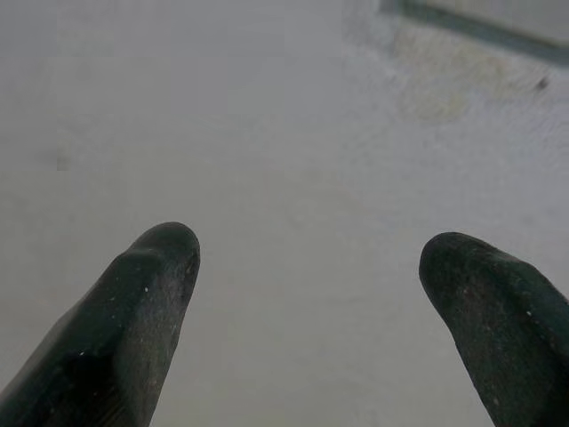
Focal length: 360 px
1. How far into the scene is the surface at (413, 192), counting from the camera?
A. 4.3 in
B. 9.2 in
B. 9.2 in
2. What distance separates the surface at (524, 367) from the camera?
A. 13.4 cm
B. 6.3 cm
B. 6.3 cm
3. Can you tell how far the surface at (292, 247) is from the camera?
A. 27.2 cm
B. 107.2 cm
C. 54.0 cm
A. 27.2 cm
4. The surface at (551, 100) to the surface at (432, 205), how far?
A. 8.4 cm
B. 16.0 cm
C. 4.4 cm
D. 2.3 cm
A. 8.4 cm
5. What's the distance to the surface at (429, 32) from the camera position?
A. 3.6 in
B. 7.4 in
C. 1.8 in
B. 7.4 in
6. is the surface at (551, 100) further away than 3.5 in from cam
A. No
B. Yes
B. Yes
